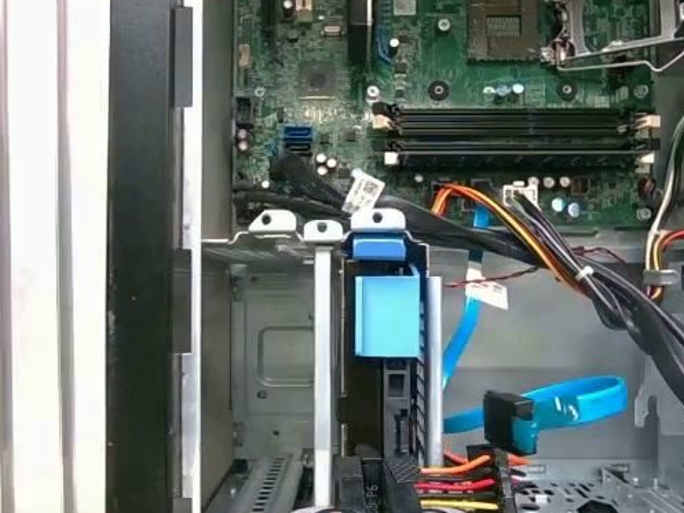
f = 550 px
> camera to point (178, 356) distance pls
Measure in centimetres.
I'd say 16.5 cm.
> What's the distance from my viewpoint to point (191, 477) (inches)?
The depth is 6.5 in.
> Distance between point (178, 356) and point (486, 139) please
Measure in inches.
Roughly 8.7 in in a straight line.
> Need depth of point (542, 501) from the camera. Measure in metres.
It's 0.290 m away.
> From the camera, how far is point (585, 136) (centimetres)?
Looks like 31.3 cm.
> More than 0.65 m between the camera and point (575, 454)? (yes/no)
no
